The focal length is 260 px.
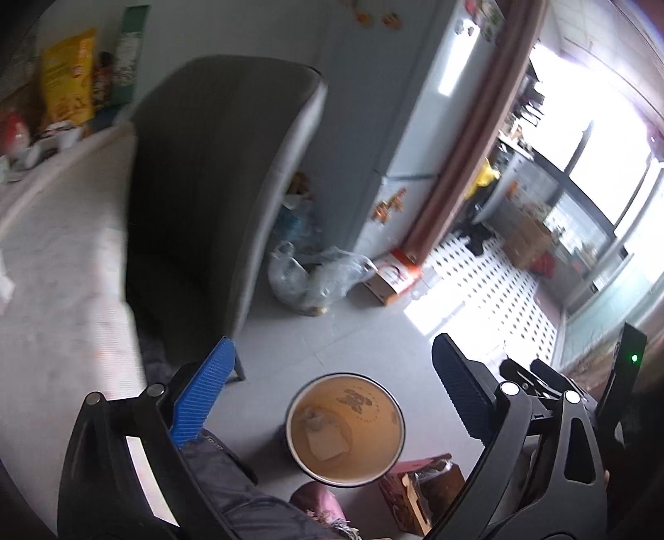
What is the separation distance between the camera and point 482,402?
6.4 centimetres

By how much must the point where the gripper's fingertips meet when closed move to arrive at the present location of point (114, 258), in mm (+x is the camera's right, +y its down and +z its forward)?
(-208, -42, 47)

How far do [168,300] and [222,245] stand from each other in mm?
242

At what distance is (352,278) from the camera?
97.3 cm

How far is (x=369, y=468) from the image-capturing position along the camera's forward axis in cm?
40.3

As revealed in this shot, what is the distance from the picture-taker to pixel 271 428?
69.9 centimetres

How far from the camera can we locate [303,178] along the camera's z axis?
108.1cm

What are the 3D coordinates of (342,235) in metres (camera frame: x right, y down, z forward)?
(0.042, -0.125, 1.044)

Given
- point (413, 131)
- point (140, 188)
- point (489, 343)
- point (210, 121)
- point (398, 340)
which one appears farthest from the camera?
point (489, 343)

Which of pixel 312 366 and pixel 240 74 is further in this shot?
pixel 312 366

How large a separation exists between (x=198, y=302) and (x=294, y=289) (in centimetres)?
52.1

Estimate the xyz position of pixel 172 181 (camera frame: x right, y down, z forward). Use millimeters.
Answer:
(-310, -164, 406)

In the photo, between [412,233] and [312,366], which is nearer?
[312,366]

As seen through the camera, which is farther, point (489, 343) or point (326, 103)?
point (489, 343)

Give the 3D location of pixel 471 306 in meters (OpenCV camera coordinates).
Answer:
(0.844, 0.247, 1.378)

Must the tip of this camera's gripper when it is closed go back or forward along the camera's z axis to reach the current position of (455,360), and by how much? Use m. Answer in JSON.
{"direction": "back", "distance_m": 0.045}

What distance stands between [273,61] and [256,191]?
10.24 inches

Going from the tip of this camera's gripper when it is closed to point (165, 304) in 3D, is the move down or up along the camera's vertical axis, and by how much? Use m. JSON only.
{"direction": "down", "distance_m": 0.042}

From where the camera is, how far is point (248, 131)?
29.0cm

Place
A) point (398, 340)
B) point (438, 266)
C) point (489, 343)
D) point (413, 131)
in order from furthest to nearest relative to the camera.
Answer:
point (438, 266)
point (489, 343)
point (398, 340)
point (413, 131)

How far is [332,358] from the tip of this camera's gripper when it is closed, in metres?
0.872

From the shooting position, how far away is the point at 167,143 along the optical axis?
37.5 centimetres

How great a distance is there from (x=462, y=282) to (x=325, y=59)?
148.4 cm

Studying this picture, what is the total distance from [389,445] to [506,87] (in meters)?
1.283

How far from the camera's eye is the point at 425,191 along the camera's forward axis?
108.3 cm

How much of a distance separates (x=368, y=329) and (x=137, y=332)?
932 millimetres

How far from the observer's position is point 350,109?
802 mm
